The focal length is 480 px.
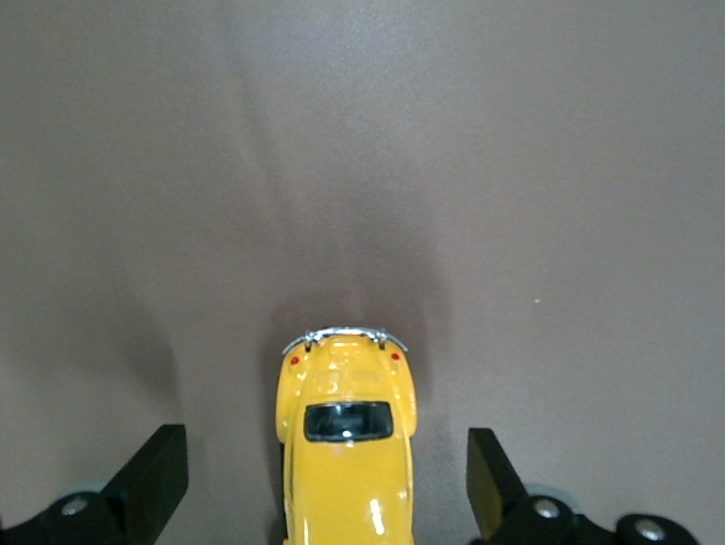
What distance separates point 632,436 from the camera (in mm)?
183

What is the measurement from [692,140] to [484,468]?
0.14 metres

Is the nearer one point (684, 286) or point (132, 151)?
point (132, 151)

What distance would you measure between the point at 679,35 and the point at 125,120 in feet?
0.64

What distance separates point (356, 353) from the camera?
152 millimetres

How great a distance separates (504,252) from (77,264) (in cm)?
14.6

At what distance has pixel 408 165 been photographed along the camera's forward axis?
0.538ft

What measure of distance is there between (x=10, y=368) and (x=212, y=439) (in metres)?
0.07

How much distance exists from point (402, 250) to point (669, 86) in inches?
4.44

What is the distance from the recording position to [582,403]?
17.9 centimetres

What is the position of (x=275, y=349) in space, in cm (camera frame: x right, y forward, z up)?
(-3.0, 16.8, -2.7)

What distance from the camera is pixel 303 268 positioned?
0.17 metres

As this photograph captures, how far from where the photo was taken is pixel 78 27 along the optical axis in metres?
0.15

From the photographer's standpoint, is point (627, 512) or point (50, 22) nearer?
point (50, 22)

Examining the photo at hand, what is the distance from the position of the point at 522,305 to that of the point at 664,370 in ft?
0.21

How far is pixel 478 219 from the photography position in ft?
0.55

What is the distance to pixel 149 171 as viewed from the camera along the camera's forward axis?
6.19 inches

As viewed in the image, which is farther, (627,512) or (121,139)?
(627,512)

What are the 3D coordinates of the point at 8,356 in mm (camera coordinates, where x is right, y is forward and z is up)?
(-119, 160, -28)

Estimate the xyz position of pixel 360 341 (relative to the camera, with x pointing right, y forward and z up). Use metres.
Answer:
(-0.001, 0.156, -0.022)

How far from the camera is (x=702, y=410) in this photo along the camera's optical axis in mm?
184
